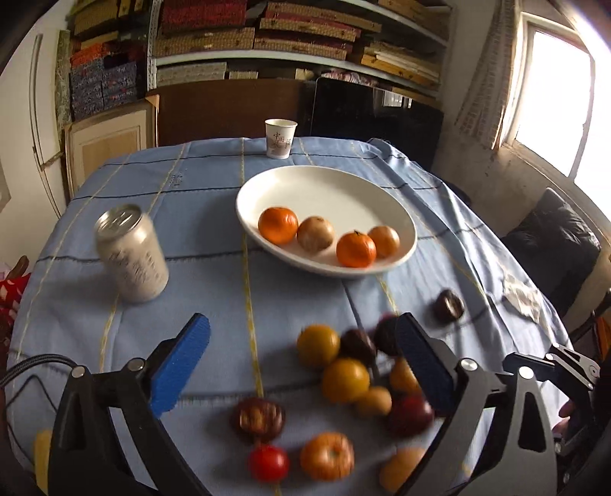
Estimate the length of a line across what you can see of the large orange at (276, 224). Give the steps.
Real size: about 4.4 cm
Edge pixels: (260, 216), (295, 233)
Apparent size = sqrt((295 - 260)^2 + (233 - 216)^2) = 39 px
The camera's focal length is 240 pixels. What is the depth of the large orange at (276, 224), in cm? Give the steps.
Distance = focal length * real size / apparent size = 240 * 4.4 / 39 = 27.1 cm
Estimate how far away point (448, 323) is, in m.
0.236
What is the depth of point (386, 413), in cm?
14.6
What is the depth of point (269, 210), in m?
0.263
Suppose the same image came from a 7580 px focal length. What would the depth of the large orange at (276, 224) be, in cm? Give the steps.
Distance = focal length * real size / apparent size = 7580 * 4.4 / 39 = 855.2 cm
